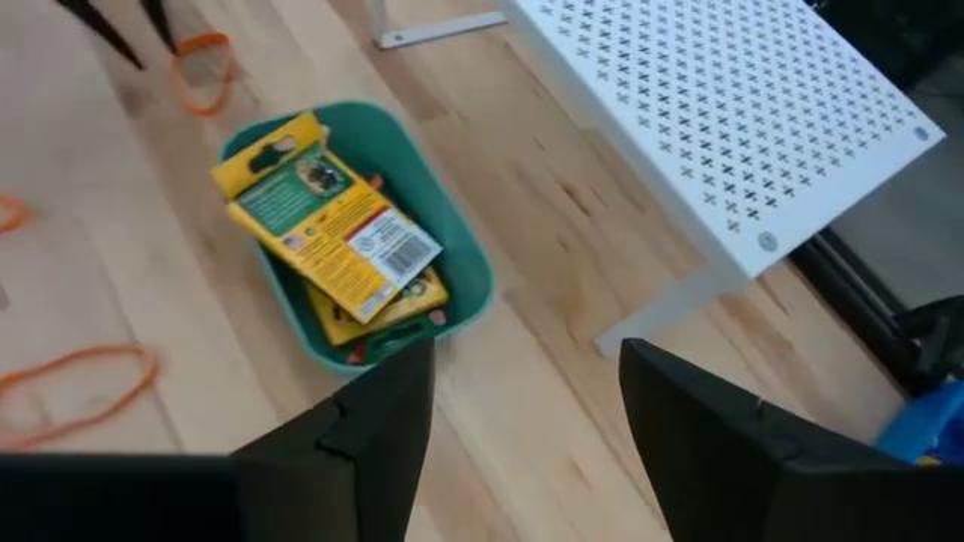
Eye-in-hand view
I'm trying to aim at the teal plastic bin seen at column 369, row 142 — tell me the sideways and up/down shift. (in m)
0.083 m to the left, then 0.025 m up

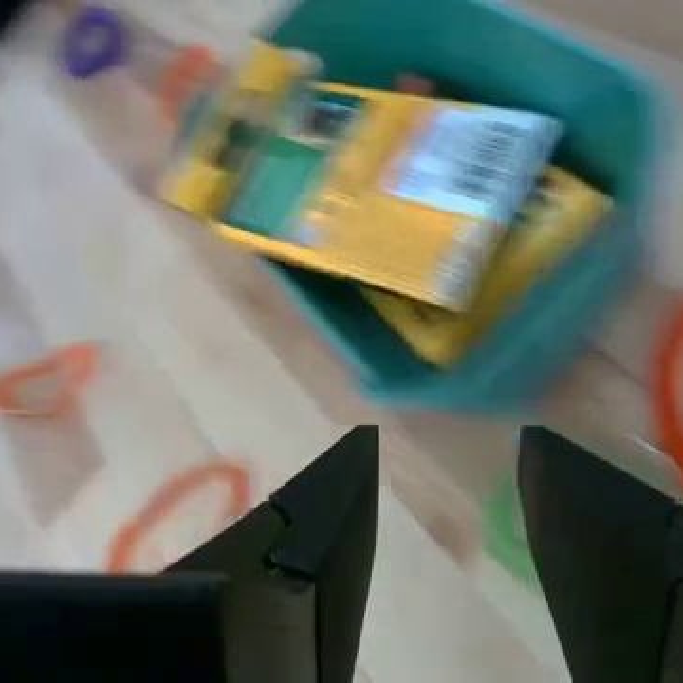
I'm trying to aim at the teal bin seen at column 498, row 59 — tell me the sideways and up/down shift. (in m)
0.022 m to the right, then 0.072 m up

